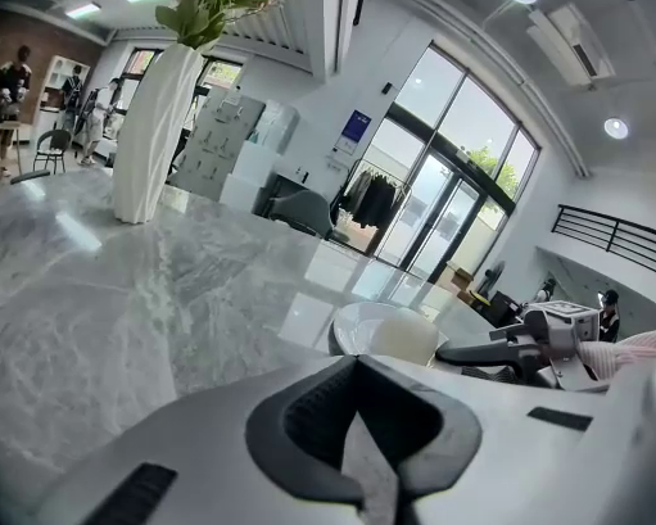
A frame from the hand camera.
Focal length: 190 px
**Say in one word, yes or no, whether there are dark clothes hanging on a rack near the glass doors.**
Yes

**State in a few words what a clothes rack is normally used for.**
Hanging up clothes.

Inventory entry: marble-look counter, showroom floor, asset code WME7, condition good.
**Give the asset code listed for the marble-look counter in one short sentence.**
The counter's asset code is WME7.

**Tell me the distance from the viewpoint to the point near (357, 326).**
0.2 m, roughly.

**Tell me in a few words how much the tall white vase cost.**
Can't tell from the photo.

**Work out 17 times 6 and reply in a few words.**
It is 102.

